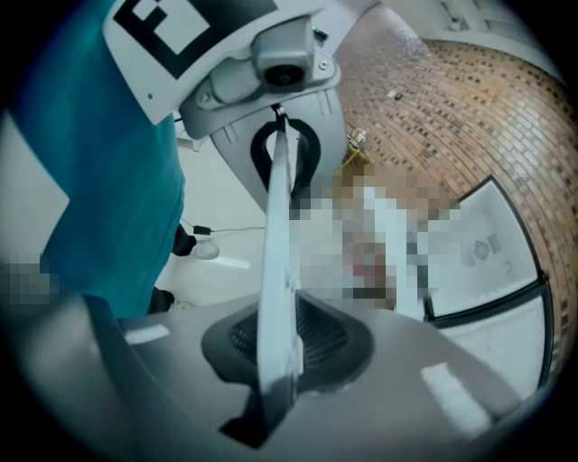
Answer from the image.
Tell me how much more distant the point at (x=368, y=109) is than the point at (x=312, y=157). Measure in millimeters. -> 1292 millimeters
Tell me how much more distant the point at (x=189, y=266) is than the point at (x=329, y=161). Measure in millimeters. -> 668 millimeters
Tell me how much more distant the point at (x=251, y=248) is than the point at (x=210, y=290). Measure in millimeters. -> 255 millimeters
I'm checking: the point at (x=314, y=184) further than 50 millimeters from the camera? Write 1 for yes and 0 for no. -> 1
